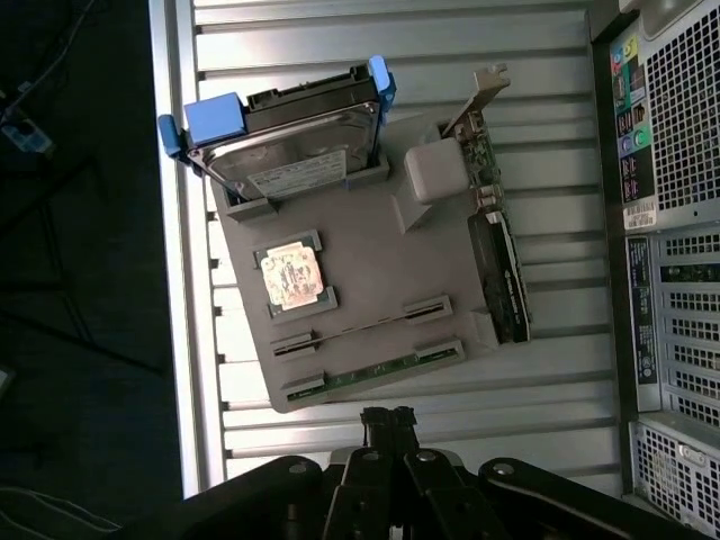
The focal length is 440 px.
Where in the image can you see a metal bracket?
(488,83)

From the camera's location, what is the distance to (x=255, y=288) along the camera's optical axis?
36.2 cm

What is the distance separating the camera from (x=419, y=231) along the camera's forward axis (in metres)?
0.363

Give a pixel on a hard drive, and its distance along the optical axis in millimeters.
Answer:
(297, 140), 229 millimeters

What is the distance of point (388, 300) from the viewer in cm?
36.2

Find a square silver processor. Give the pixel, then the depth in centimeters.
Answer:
(296, 276), 34.8 centimeters

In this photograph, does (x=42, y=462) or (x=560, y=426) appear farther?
(x=42, y=462)

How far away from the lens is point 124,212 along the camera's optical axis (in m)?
1.191

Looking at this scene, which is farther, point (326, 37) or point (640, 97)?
point (326, 37)

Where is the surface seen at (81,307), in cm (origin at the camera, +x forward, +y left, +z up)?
(119.2, 75.2, -8.7)

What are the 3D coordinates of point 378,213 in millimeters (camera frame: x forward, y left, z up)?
(363, -16, 51)

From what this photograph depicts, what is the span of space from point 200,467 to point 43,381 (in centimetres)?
112.3

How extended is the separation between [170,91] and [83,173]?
1.019 m

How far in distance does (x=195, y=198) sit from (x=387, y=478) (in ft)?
1.082

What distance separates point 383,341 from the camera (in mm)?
361

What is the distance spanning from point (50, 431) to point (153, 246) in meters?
0.589

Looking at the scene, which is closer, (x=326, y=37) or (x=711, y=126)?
(x=711, y=126)

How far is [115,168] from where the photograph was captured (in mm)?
1193

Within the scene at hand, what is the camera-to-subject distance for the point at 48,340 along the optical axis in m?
1.205

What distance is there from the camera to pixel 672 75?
298mm
